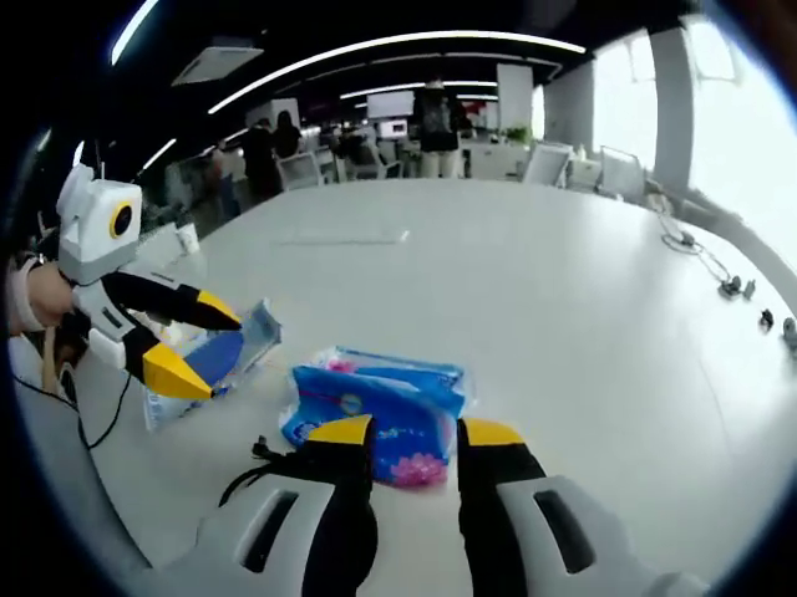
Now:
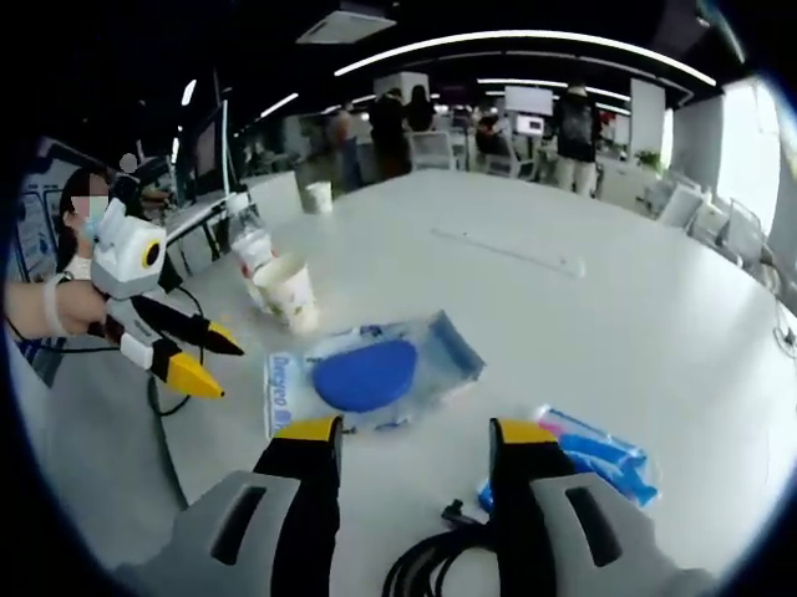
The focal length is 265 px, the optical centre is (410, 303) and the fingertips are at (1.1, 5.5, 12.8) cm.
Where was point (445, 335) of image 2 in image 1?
[261, 317]
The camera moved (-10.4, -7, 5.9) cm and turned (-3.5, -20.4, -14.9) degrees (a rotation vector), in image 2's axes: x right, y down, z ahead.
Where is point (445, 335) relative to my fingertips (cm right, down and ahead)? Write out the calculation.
Same point in image 1: (261, 317)
Lens distortion: too large to triangulate
Depth by eye: about 27.1 cm
Right of the camera = (x - centre x) * depth / focal length = (445 - 410) * 27.1 / 265 = 3.6 cm
Down from the camera = (y - centre y) * depth / focal length = (335 - 303) * 27.1 / 265 = 3.3 cm
From the fingertips = (right, down, depth) - fingertips = (3.6, 3.3, 27.1) - (1.1, 5.5, 12.8) = (2.5, -2.2, 14.3) cm
Between the fingers? no
